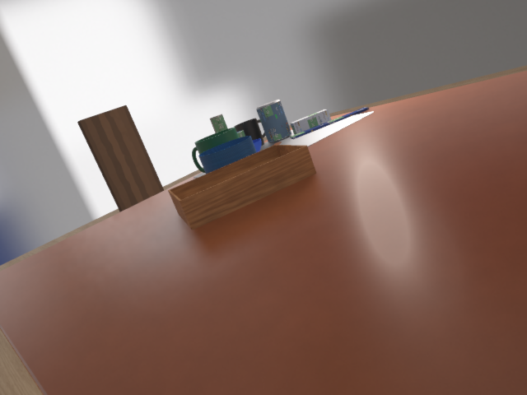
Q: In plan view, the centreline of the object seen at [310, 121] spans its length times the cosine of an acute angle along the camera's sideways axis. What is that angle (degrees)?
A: 13
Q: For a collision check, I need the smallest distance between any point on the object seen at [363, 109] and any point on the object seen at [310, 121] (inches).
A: 0.9
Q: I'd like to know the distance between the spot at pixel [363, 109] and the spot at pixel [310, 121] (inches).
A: 5.9
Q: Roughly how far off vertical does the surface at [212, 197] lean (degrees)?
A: 0
